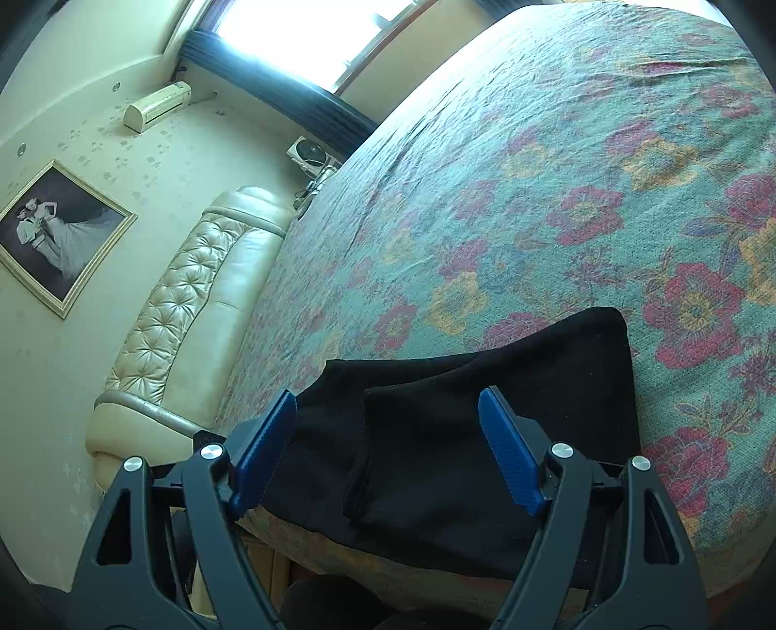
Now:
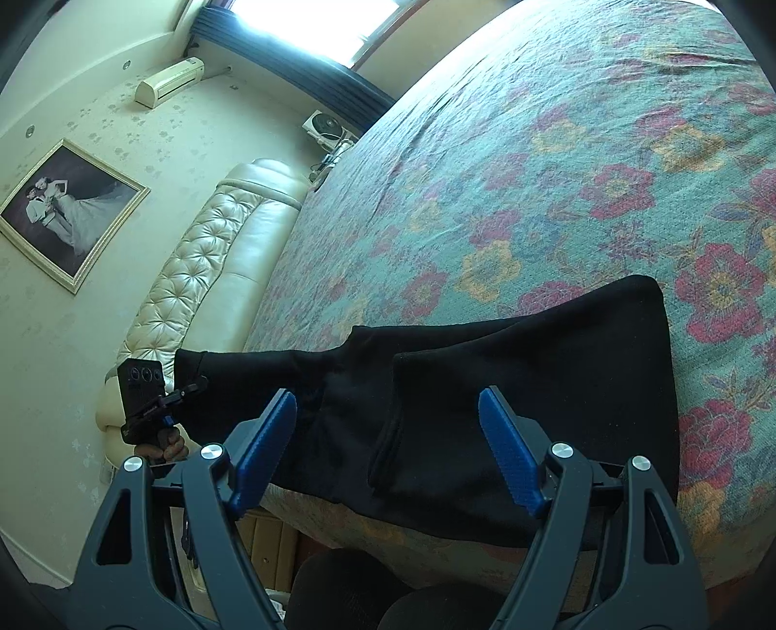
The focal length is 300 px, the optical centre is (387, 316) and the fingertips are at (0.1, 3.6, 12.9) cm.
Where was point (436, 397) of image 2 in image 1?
[402, 433]
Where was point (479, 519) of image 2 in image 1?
[444, 551]
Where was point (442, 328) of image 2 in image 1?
[411, 362]
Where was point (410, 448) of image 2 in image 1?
[380, 481]
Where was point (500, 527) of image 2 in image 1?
[463, 558]
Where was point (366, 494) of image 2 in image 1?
[342, 523]
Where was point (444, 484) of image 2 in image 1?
[411, 517]
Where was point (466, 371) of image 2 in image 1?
[433, 405]
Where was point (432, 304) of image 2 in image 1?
[403, 337]
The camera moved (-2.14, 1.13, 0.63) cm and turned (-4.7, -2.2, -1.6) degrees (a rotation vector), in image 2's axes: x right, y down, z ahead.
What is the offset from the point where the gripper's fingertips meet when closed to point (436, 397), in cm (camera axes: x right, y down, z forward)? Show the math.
Same point in image 1: (402, 433)
Lens distortion: small
Corrected for the turn = (402, 433) rotated by (4.7, 2.2, 1.6) degrees = (410, 406)
Shift in x = 410 - 436 = -26 px
Pixels from centre = 410 - 387 = 23 px
Depth = (focal length · move right - pixels from centre · move ahead) / shift = (300 · (-2.14) - 23 · 0.63) / (-26) = (-642 - 14.49) / (-26) = -656.49 / (-26) = 25.2 cm
Right of the camera ≈ 4.2 cm
Down from the camera ≈ 7.1 cm
Offset = (right, down, depth) - fingertips = (4.2, 7.1, 25.2) - (0.1, 3.6, 12.9) = (4.1, 3.5, 12.3) cm
Between the fingers? no
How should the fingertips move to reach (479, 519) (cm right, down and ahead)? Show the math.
Same point in image 1: (444, 551)
Lens distortion: too large to triangulate
Depth by eye ≈ 15.9 cm
Right of the camera ≈ 6.1 cm
Down from the camera ≈ 13.5 cm
Offset = (right, down, depth) - fingertips = (6.1, 13.5, 15.9) - (0.1, 3.6, 12.9) = (6.0, 9.9, 3.0) cm
Between the fingers? no
